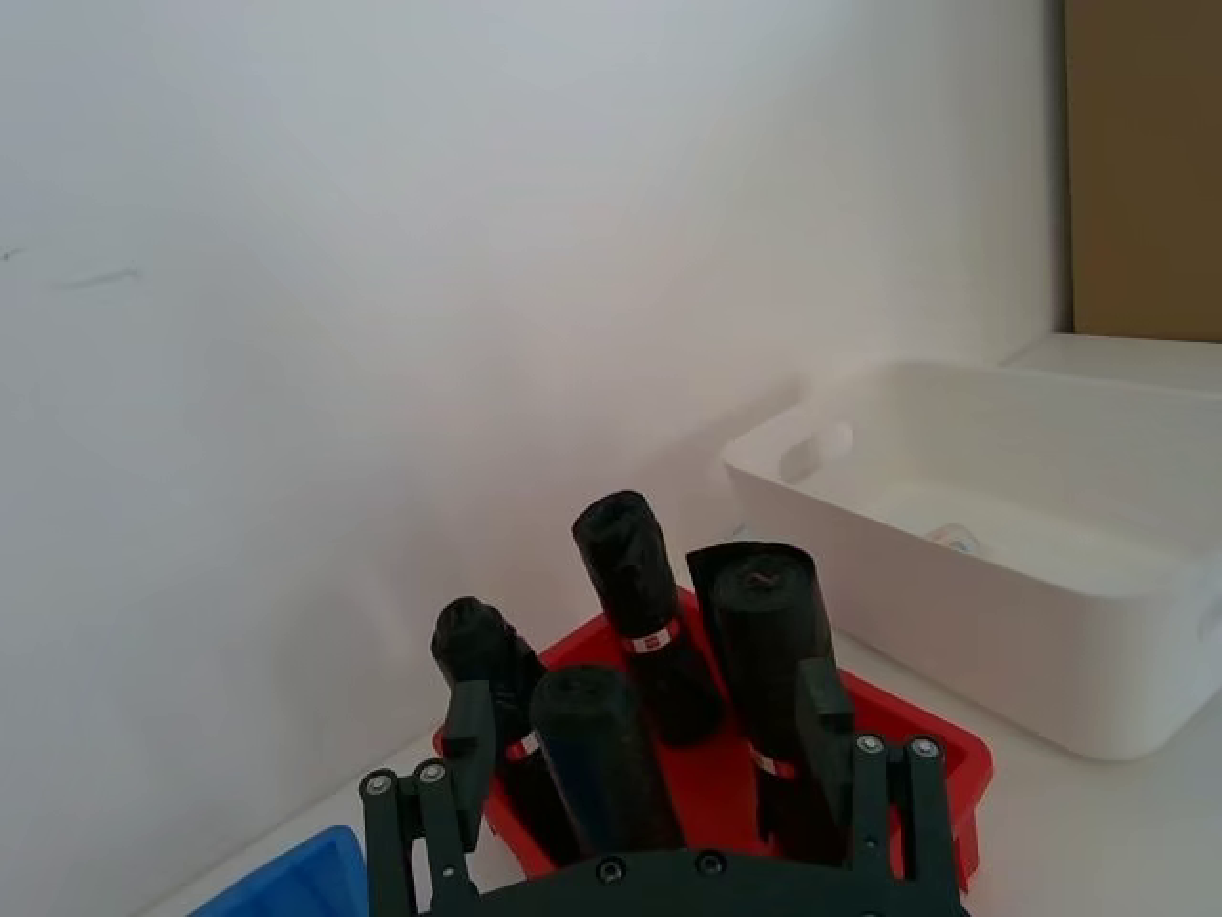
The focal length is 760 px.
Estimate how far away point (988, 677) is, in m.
0.404
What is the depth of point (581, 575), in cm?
58.9
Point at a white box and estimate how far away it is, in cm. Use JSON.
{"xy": [1066, 610], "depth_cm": 33.1}
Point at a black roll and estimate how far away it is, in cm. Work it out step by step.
Pixel: (617, 533)
Edge pixels: (617, 633), (678, 608)
Apparent size = √((678 − 617)² + (633 − 608)²) = 66 px
Real size ≈ 3.7 cm
Depth = focal length × real size / apparent size = 760 × 3.7 / 66 = 42.6 cm
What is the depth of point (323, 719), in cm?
50.0
